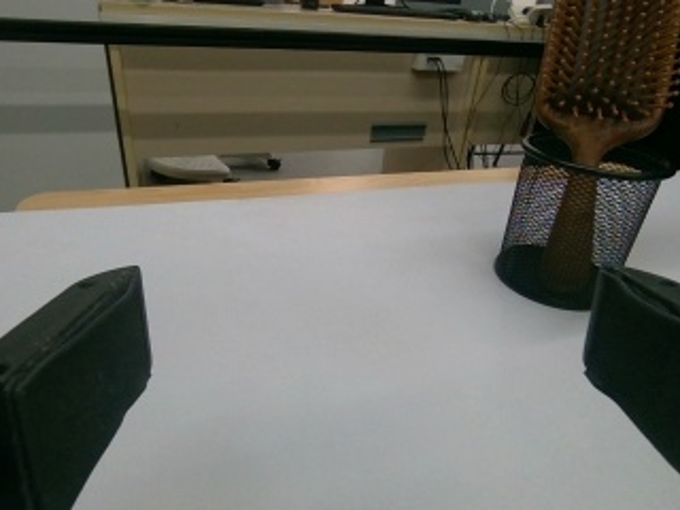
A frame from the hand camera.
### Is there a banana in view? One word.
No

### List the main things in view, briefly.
Hairbrush, black mesh cup, white tabletop, gripper fingers, background desk, cables

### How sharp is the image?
The image is slightly soft and grainy, especially in the background.

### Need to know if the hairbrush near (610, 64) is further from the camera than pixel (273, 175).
no

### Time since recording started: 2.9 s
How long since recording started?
It has been 2.9 s since recording started.

